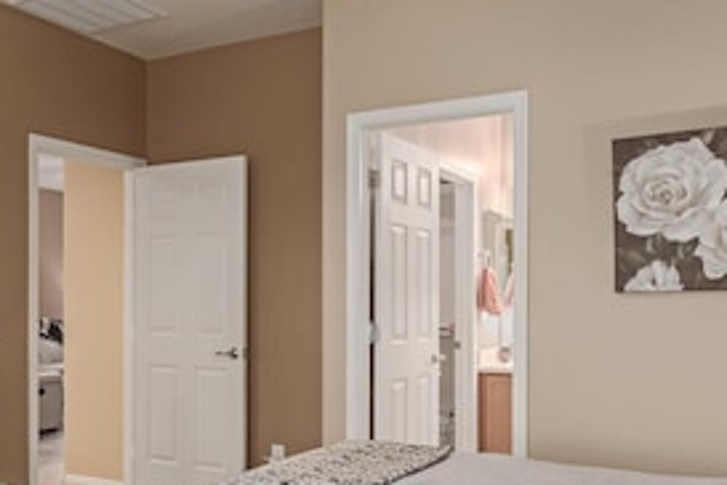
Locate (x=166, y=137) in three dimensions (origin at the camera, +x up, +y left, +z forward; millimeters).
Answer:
(646, 1230, 4978)

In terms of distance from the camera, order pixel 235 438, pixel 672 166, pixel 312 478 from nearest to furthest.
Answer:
pixel 312 478 < pixel 672 166 < pixel 235 438

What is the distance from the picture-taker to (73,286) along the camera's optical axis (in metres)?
5.20

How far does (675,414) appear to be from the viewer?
3360 millimetres

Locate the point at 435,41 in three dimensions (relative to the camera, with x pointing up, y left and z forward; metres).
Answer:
(0.88, -0.28, 3.82)

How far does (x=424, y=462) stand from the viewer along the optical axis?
2.45 metres

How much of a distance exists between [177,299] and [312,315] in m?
0.85

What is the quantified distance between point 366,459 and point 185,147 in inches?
118

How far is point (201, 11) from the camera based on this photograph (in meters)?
4.27

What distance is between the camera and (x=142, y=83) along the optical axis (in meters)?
5.02

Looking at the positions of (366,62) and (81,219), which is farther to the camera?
(81,219)

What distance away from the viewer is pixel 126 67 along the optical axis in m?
4.87

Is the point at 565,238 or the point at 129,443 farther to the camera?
the point at 129,443

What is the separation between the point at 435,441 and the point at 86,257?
8.18 ft

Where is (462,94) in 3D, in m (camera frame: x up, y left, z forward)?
(0.63, -0.39, 3.75)

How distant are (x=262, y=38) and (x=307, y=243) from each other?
3.99 ft

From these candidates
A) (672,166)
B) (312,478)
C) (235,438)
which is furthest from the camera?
(235,438)

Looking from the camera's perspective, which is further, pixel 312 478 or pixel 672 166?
pixel 672 166

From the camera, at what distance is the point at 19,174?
404 cm

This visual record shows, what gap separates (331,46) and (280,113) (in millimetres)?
777

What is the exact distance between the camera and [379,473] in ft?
7.28

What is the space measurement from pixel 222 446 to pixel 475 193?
2419 mm

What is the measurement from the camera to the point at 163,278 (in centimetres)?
481
